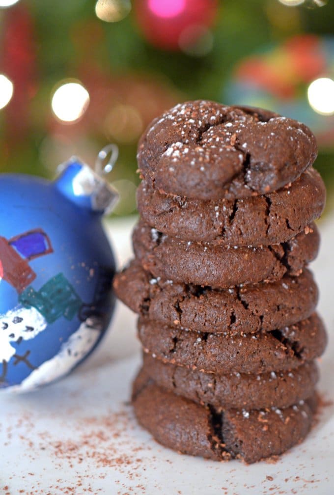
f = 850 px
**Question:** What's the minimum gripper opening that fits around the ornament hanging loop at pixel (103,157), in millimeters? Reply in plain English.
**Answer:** For the ornament hanging loop at pixel (103,157), the width is 7 millimeters.

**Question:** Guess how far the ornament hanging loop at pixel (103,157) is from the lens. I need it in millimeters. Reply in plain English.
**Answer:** The ornament hanging loop at pixel (103,157) sits 321 millimeters from the camera.

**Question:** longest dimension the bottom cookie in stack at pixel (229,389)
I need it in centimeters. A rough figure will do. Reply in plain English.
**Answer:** The length of the bottom cookie in stack at pixel (229,389) is about 6 centimeters.

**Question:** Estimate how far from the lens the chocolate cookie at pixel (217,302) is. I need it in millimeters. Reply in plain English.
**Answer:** The range from the camera to the chocolate cookie at pixel (217,302) is 266 millimeters.

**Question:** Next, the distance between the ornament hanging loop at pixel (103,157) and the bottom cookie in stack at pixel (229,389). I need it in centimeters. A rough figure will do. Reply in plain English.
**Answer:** A string stretched from the ornament hanging loop at pixel (103,157) to the bottom cookie in stack at pixel (229,389) would measure 10 centimeters.

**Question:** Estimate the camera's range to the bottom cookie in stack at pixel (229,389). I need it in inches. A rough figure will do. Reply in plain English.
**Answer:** The estimated depth of the bottom cookie in stack at pixel (229,389) from the camera is 11 inches.

